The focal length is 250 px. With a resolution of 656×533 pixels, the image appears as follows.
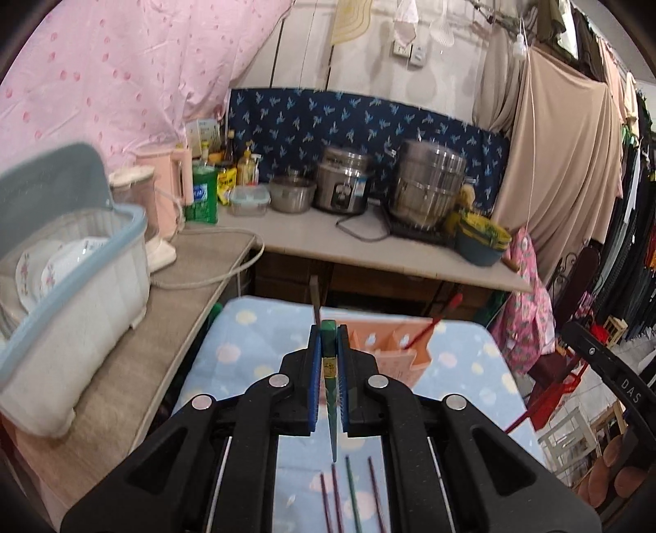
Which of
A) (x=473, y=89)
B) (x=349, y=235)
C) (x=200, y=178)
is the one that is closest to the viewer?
(x=200, y=178)

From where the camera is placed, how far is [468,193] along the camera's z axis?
94.2 cm

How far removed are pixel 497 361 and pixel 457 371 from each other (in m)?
0.141

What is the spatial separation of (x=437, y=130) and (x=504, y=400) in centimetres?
114.4

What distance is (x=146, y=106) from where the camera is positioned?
1.554 ft

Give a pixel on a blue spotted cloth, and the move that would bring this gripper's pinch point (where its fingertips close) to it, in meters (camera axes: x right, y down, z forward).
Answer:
(254,349), offset (-0.141, 0.123, 0.317)

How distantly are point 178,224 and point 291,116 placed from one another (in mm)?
755

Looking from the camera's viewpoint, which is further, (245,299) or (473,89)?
(473,89)

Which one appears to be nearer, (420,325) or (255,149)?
(420,325)

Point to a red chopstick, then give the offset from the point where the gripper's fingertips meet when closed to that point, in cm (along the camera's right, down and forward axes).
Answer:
(421, 335), offset (12.4, 5.9, 18.3)

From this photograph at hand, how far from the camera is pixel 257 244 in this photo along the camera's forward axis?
2.330 feet

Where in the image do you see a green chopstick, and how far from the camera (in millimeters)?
(329, 377), 121 millimeters

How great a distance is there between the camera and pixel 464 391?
410 millimetres

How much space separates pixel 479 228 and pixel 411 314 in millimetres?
497

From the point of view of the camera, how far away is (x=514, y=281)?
81.5 centimetres

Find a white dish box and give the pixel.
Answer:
[70,299]

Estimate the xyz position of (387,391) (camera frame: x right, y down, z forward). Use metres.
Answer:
(0.018, 0.040, 0.071)

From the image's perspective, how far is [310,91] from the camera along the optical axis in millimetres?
961

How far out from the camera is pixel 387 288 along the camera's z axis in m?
0.908

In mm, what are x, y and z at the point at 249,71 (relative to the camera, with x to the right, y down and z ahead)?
(-413, -1009, 974)

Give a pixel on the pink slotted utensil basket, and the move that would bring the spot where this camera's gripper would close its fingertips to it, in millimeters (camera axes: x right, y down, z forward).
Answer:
(404, 356), offset (100, 85, 180)

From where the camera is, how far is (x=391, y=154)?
1105 mm
